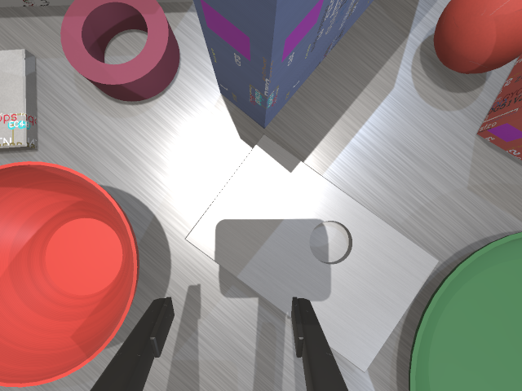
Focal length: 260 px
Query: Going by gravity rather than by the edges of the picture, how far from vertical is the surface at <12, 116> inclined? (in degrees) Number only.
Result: 90
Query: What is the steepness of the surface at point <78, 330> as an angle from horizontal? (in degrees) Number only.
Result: 55
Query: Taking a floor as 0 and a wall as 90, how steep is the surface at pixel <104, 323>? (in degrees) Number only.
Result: 58
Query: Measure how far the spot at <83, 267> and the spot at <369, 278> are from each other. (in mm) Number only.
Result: 146
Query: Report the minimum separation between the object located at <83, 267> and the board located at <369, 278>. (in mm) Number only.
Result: 22
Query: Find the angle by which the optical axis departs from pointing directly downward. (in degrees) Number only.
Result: 4
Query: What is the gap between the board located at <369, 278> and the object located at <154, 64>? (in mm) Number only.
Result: 61
